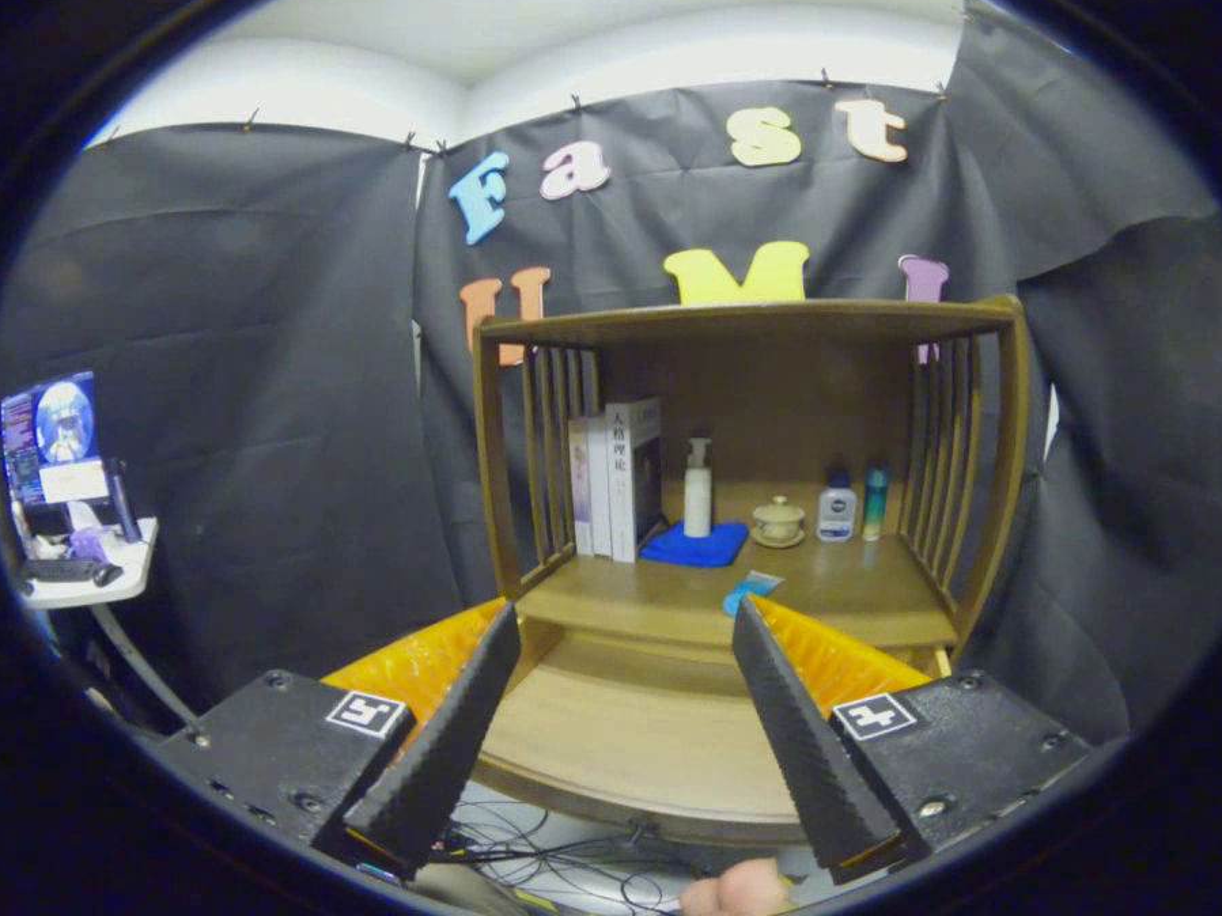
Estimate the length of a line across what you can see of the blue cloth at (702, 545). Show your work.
Physical span ≈ 15.3 cm
Opposite edges: (644, 545), (741, 545)
Apparent span = 741 − 644 = 97 px
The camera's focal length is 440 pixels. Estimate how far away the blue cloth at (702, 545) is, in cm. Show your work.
Distance = focal length × physical span / apparent span = 440 × 15.3 / 97 = 69.4 cm
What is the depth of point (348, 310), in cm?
104.1
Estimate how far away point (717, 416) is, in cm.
73.5
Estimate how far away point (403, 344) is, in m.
1.22
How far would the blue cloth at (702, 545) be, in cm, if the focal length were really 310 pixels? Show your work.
Distance = focal length × physical span / apparent span = 310 × 15.3 / 97 = 48.9 cm
